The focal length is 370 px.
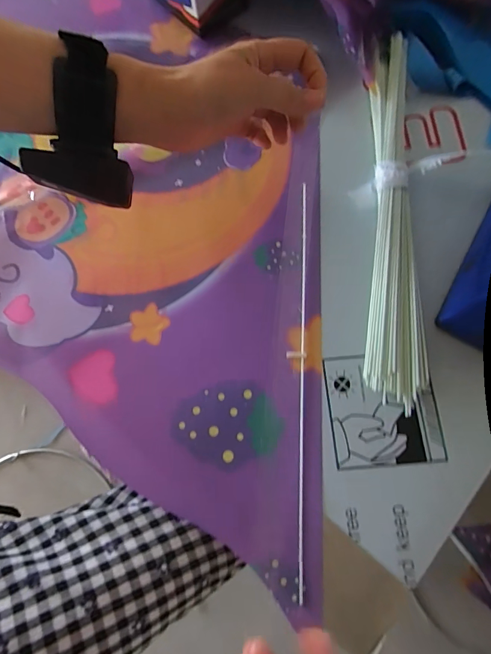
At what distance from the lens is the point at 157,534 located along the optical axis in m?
0.31

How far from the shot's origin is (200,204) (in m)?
0.37

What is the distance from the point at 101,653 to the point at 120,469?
0.12 m

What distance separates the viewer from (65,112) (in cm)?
23.8

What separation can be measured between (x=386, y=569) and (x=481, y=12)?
57.8 centimetres

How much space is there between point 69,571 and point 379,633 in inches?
9.36

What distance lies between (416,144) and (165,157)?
264 mm

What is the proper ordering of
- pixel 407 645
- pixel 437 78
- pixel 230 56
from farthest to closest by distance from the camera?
pixel 407 645 > pixel 437 78 > pixel 230 56

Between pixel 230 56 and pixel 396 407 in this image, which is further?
pixel 396 407

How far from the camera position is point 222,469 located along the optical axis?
1.006 ft

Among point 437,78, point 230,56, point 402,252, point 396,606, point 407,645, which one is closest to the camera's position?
point 230,56

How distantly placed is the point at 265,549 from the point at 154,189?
345mm

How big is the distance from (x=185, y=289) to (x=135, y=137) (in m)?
0.13

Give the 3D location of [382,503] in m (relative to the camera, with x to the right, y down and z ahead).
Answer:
(0.110, 0.141, 0.298)

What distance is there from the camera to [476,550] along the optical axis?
16.84 inches

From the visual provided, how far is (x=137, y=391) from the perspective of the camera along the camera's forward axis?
328 mm

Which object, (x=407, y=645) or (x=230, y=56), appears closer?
(x=230, y=56)

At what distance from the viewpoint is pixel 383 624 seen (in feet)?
0.91

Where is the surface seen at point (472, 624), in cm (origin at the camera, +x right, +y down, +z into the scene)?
(39.8, 52.2, 65.4)

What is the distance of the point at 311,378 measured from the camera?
0.33 m

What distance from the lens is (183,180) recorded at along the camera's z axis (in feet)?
1.26

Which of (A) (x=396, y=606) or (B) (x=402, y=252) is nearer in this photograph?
(A) (x=396, y=606)

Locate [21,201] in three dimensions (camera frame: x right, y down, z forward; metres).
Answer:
(-0.228, -0.128, 0.380)
